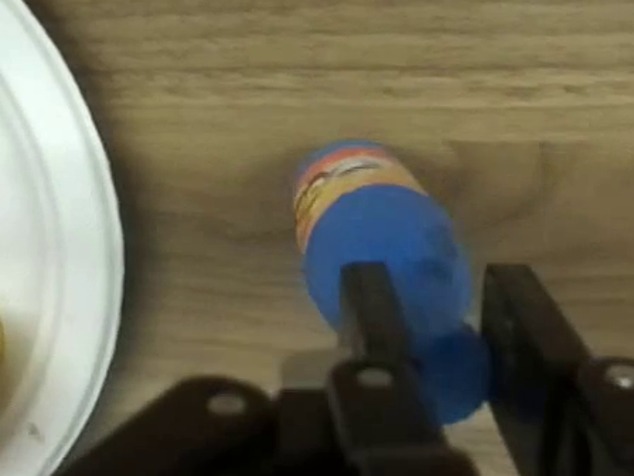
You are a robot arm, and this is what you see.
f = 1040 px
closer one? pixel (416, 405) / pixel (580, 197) pixel (416, 405)
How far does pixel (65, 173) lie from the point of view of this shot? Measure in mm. 266 mm
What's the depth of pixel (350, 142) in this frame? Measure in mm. 276 mm
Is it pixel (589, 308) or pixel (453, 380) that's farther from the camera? pixel (589, 308)
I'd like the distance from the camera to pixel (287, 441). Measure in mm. 124 mm
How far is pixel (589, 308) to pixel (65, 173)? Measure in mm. 152 mm
